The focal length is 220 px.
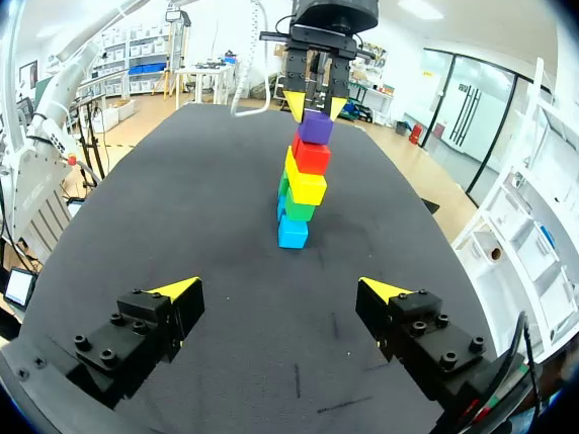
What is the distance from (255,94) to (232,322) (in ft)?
14.059

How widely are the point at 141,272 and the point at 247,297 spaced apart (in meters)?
0.126

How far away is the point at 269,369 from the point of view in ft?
0.521

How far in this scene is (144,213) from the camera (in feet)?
0.834

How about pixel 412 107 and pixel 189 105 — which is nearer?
pixel 189 105

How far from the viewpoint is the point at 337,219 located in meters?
0.333

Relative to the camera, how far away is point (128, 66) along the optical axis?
258.7 cm

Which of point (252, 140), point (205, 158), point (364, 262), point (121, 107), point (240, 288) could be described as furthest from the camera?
point (121, 107)

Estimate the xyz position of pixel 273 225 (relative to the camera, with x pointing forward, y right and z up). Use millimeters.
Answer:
(295, -22, -11)

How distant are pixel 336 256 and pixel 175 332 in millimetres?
234

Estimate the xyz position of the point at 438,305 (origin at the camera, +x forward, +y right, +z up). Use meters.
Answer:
(0.060, 0.055, -0.033)

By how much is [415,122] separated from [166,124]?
501.5cm

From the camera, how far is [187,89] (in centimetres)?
310.7

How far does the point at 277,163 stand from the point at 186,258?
0.882 feet

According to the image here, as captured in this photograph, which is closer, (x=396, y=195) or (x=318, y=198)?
(x=318, y=198)

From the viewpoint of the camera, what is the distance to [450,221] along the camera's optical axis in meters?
1.895

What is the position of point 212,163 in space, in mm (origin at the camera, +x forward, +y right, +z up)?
(377, -146, 100)

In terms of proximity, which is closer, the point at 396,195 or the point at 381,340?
the point at 381,340

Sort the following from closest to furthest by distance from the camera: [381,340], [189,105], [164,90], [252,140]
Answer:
[381,340] → [252,140] → [189,105] → [164,90]

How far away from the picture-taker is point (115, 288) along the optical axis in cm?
16.8

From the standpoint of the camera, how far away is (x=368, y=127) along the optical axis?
3649 millimetres

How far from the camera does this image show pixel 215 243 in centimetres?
25.1

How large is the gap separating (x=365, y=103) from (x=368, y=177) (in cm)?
445.5
